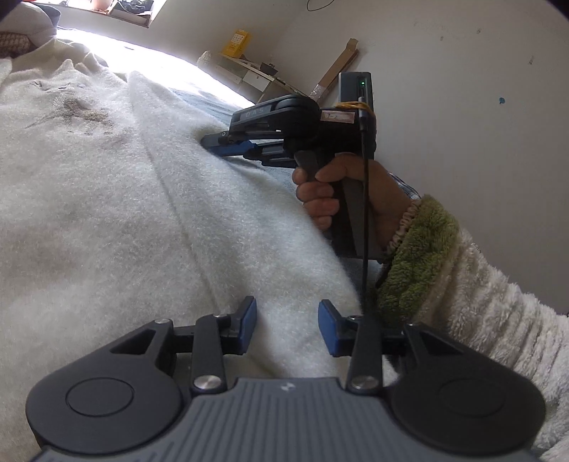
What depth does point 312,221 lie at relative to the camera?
0.801 ft

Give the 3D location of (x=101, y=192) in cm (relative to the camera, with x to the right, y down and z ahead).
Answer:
(-12.4, -3.4, 14.3)

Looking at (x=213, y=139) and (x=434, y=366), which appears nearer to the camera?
(x=434, y=366)

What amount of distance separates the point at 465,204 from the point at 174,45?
97.29 inches

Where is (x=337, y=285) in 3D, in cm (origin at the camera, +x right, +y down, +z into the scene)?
(3.6, 3.1, 19.0)

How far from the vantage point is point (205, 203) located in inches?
7.61

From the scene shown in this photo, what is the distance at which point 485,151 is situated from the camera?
1292 mm

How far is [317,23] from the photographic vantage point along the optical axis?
1.84m

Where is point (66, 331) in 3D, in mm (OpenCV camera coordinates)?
(-93, 37, 79)

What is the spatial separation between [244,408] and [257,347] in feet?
0.27

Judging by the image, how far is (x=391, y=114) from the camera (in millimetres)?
1620

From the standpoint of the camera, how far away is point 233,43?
69.50 inches

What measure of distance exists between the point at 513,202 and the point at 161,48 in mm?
2793

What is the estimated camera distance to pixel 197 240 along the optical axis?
0.17 meters

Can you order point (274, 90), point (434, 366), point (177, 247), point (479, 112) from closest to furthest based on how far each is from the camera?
point (434, 366) → point (177, 247) → point (479, 112) → point (274, 90)

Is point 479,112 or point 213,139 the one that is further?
point 479,112

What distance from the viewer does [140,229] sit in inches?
5.74

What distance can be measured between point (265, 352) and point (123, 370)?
8.5 cm

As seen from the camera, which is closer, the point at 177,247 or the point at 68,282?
the point at 68,282

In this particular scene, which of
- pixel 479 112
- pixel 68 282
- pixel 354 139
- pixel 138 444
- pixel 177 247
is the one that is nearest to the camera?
pixel 138 444

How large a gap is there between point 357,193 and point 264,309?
0.12 meters

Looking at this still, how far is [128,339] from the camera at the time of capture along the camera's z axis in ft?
0.27

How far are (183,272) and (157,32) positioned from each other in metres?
2.30
